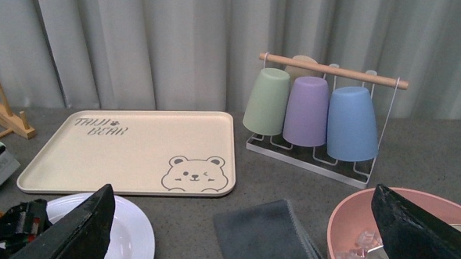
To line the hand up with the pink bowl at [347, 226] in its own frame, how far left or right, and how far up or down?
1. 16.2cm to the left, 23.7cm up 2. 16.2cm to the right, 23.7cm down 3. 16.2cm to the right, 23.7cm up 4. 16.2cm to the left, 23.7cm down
2.
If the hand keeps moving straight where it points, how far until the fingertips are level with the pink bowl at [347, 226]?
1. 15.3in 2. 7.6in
2.
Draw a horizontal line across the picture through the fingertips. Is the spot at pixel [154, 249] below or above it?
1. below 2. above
1.
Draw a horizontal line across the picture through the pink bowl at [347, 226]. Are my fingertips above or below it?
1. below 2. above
2.
